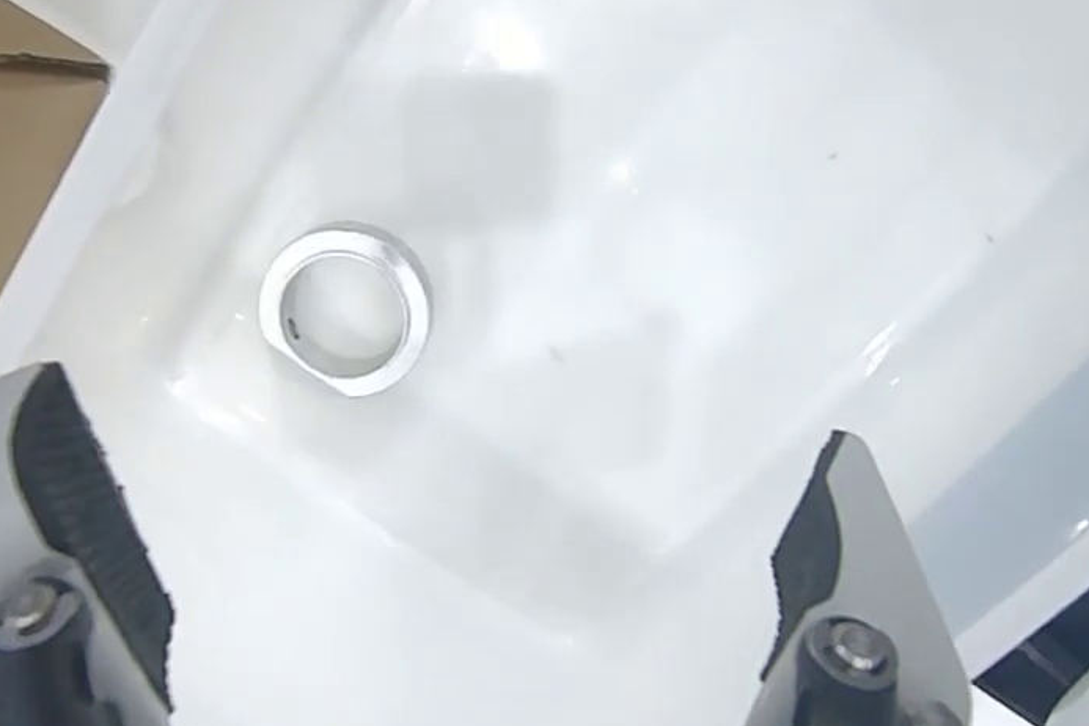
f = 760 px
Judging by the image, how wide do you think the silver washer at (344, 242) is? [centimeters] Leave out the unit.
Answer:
4.9
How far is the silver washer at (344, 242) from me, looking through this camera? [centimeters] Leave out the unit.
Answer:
20.9
